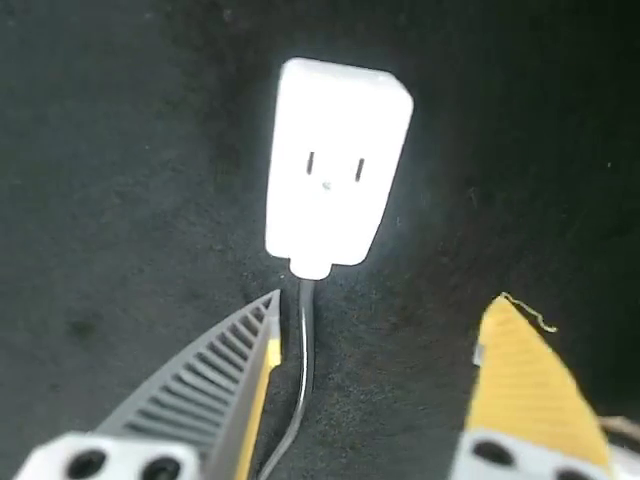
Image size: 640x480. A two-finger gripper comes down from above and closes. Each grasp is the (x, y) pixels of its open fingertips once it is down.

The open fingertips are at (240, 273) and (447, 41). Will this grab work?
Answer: Yes

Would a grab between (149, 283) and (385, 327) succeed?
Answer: No

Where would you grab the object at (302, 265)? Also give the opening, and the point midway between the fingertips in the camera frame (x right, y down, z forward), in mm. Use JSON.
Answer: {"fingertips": [[226, 168], [415, 190]], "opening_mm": 54, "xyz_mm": [4, -15, 129]}

